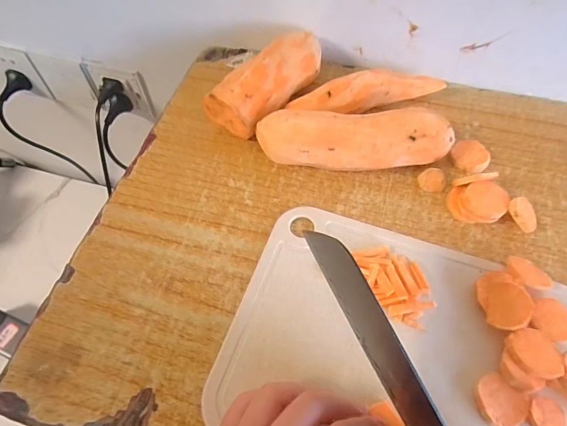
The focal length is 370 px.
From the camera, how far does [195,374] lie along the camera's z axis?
245mm

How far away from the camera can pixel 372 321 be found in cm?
26.1

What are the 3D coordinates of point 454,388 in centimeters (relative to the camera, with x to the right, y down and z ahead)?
(11.0, 11.3, 23.9)

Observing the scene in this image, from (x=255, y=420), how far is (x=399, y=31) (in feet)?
1.10

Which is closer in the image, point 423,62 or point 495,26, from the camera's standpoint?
point 495,26

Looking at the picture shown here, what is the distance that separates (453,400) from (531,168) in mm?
212

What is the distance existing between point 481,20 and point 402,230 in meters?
0.19

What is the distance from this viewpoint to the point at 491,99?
0.36 meters

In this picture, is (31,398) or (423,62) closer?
(31,398)

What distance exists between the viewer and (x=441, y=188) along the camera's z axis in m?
0.31

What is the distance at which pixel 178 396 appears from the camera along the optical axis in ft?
0.78

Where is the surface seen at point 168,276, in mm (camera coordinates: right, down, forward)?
(-86, 48, 277)

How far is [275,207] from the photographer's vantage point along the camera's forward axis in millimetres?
309

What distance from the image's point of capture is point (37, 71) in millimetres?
469

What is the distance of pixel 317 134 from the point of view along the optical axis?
0.29 m

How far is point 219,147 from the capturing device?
33.5 centimetres

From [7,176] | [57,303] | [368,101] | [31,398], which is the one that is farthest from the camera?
[7,176]

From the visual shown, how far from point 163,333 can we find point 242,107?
7.20 inches

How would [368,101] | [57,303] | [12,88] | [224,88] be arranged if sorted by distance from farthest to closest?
[12,88] → [368,101] → [224,88] → [57,303]

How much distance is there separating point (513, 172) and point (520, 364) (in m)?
0.17

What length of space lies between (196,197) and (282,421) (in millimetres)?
183

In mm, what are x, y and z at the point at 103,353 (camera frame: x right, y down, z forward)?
(-120, 94, 247)

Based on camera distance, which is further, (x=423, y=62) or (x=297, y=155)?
(x=423, y=62)
